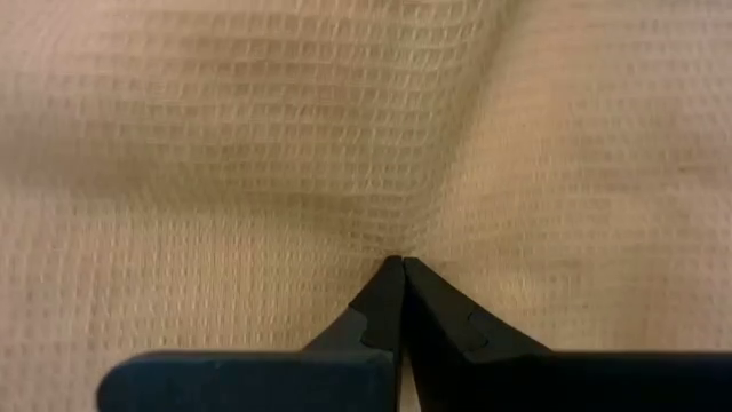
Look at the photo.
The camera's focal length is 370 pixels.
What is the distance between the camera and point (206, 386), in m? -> That's 0.035 metres.
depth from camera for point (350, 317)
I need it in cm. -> Around 6.9 centimetres.
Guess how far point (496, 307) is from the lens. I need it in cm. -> It's 11.9 centimetres away.
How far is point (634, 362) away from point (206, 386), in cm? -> 4.1 centimetres
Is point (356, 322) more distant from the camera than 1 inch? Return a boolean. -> true
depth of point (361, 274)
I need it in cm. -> Point (361, 274) sits about 11.9 centimetres away.
